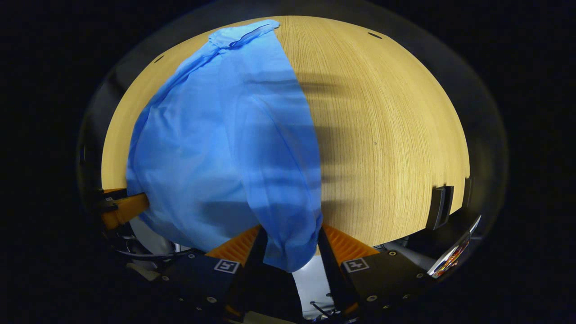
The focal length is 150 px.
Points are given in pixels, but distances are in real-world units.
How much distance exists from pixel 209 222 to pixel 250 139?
107 mm

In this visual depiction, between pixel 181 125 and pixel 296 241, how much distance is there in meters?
0.190

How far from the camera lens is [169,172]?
0.419 feet

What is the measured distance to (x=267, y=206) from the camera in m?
0.118

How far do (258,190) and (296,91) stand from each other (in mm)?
123

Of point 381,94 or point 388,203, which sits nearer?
point 388,203

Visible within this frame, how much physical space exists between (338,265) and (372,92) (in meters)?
0.206

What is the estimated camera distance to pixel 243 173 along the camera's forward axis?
125 millimetres

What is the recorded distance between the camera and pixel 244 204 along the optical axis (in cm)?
12.7

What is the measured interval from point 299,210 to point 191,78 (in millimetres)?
247

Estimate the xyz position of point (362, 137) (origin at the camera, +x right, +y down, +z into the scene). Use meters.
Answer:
(0.075, -0.033, 0.130)

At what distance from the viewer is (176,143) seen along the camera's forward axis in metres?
0.131

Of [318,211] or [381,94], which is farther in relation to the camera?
[381,94]

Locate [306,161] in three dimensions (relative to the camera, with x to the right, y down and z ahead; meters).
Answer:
(0.015, -0.004, 0.125)

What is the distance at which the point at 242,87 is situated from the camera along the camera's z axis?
13.5 centimetres

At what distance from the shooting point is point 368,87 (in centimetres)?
14.2

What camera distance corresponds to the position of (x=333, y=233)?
0.107 metres

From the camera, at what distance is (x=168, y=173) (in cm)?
12.7

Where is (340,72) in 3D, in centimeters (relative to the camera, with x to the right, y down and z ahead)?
(7.0, -14.3, 14.7)

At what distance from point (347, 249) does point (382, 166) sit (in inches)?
3.81
